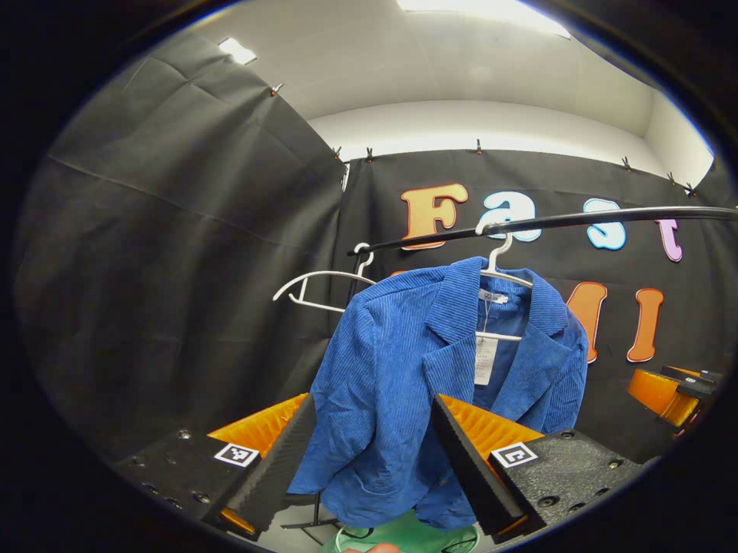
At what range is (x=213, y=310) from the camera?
581 mm

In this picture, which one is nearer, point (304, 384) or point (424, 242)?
point (424, 242)

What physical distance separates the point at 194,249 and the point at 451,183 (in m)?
0.982

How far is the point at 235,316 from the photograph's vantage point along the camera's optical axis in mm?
653

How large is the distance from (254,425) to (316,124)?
2.937m

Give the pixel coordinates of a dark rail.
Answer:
(556, 223)

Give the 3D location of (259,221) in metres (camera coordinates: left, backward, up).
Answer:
(0.360, -0.734, 0.205)

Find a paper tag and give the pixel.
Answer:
[485, 359]

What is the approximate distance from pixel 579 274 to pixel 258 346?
1136 millimetres

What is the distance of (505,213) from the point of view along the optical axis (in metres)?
0.812

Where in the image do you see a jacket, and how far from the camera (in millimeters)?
(425, 376), 273 millimeters

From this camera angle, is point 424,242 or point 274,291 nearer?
point 424,242

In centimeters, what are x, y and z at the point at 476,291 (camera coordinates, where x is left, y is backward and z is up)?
(-13.5, -28.9, -2.1)

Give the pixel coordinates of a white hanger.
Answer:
[493, 260]

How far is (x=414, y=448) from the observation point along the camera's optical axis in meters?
0.235

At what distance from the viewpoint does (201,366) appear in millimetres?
522

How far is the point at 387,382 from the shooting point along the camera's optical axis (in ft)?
0.866

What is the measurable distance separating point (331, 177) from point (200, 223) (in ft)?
2.449

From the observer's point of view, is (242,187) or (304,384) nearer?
(242,187)

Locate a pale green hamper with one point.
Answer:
(417,538)

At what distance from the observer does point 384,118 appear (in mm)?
1827

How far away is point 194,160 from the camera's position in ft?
1.533
